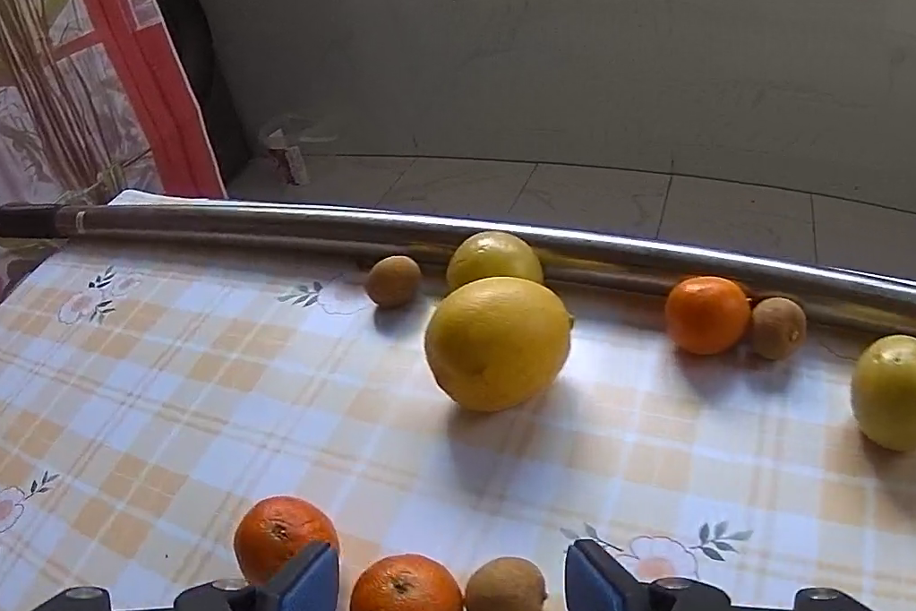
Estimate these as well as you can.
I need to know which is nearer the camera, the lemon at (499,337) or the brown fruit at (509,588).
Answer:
the brown fruit
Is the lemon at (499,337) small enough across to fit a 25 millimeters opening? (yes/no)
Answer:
no
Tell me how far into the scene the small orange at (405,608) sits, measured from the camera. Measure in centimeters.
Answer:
20.5 centimeters
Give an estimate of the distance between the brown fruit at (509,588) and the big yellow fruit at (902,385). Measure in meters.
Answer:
0.171 meters
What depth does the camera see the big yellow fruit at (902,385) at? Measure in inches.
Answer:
8.6 inches
